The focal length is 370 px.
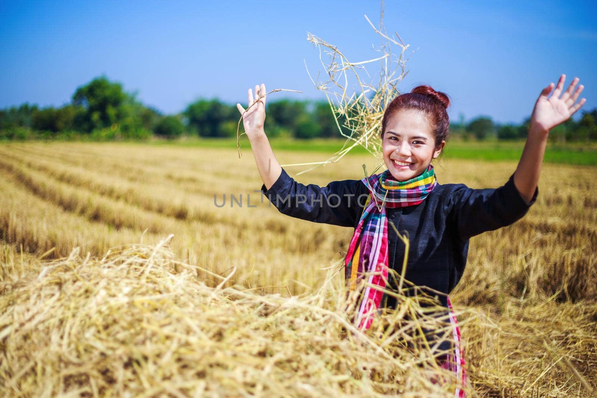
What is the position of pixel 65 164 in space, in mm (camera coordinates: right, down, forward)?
(-6875, -1011, 10852)

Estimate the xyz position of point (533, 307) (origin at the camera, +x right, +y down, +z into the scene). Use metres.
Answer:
(2.34, 1.09, 3.67)

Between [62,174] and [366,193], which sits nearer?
[366,193]

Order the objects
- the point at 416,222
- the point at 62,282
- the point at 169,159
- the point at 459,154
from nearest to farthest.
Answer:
the point at 62,282 → the point at 416,222 → the point at 169,159 → the point at 459,154

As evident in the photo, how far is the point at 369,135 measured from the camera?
9.05 feet

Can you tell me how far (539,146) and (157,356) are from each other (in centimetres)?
166

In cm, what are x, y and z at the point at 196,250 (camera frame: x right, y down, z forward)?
(-106, 53, 383)

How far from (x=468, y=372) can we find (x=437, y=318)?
1.14 metres

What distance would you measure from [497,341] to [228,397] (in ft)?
8.69

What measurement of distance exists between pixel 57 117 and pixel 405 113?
53.6 meters

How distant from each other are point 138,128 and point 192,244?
6865 cm

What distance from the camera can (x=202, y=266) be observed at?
11.5ft

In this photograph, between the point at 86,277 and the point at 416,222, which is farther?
the point at 416,222

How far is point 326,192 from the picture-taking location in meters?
2.27

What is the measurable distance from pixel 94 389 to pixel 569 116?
1.98 meters

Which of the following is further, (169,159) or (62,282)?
(169,159)

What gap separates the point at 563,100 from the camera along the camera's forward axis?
5.06ft

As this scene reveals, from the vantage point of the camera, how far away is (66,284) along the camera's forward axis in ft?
4.93

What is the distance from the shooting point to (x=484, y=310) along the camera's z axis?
3764mm

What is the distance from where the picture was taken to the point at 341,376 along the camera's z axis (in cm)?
126

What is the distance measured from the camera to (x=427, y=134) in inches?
79.0

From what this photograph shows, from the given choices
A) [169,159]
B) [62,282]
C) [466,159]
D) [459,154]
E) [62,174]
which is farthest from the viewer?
[459,154]

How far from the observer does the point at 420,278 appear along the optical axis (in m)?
1.97
